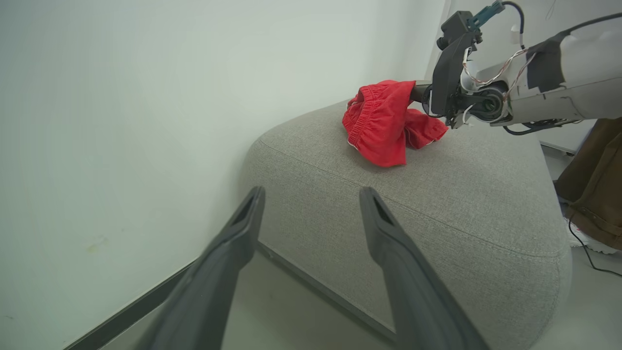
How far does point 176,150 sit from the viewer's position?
39.5 centimetres

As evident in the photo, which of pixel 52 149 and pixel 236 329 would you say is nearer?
pixel 52 149

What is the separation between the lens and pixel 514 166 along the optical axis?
38.6 cm

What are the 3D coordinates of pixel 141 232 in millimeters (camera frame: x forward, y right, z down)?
(397, -295, 80)

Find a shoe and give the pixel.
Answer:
[585,242]

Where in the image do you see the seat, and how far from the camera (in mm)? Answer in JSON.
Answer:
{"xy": [437, 204], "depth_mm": 322}

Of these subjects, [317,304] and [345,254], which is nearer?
[345,254]

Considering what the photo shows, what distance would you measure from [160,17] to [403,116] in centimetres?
36.3

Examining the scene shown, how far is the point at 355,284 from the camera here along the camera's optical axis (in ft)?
1.30

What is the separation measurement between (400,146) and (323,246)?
0.677 feet

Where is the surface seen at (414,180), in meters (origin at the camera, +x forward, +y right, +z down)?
(0.350, 0.153, -0.007)

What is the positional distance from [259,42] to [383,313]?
540 millimetres

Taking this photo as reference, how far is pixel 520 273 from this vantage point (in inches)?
10.48

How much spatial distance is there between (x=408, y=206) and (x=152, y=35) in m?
0.42

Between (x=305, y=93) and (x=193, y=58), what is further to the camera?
(x=305, y=93)

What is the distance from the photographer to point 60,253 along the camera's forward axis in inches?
12.07

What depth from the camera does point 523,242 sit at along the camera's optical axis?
277mm

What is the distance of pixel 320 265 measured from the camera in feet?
1.40

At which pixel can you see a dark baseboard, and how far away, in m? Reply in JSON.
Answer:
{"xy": [131, 311], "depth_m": 0.430}

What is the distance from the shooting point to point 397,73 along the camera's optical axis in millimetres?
1112
